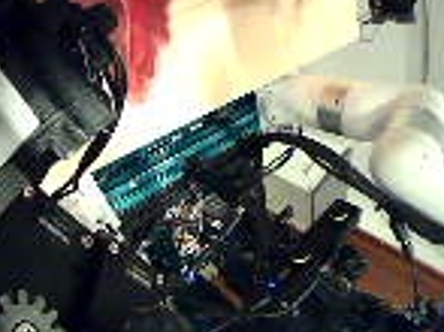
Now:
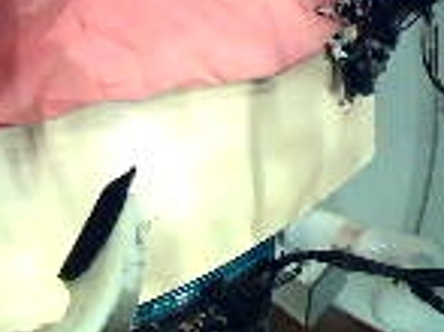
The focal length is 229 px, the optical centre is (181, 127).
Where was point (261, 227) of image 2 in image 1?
[233, 80]
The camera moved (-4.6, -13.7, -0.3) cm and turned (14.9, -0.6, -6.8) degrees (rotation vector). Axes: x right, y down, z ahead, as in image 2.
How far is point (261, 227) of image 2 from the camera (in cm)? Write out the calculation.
Same point in image 1: (233, 80)
Lens distortion: too large to triangulate
Depth: about 34.5 cm
